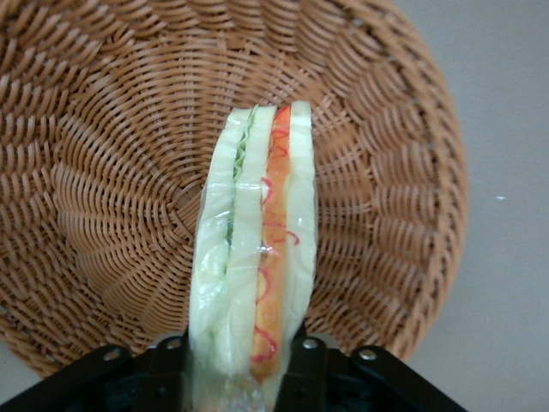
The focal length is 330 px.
- the spot at (24, 246) depth estimate: 21.8 centimetres.
- which farther the spot at (233, 280) vs the spot at (431, 289): The spot at (431, 289).
- estimated depth of the spot at (328, 197): 20.9 centimetres.
- depth reading for the spot at (464, 29): 19.2 centimetres.
- distance the spot at (464, 29) to the spot at (376, 128): 7.9 centimetres.
- measured distance the spot at (233, 280) to the spot at (431, 289): 11.5 centimetres.
